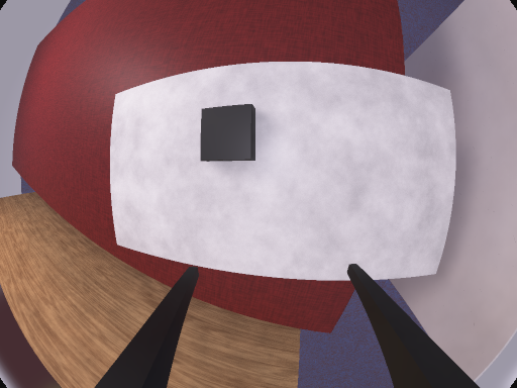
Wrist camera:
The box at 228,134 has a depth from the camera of 24 cm.
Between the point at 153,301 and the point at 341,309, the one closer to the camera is the point at 341,309.
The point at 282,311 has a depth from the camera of 29 cm.
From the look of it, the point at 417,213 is 23 cm from the camera.
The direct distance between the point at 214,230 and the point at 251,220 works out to 6 cm.
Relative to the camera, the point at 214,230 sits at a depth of 29 cm.
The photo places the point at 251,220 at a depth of 27 cm.
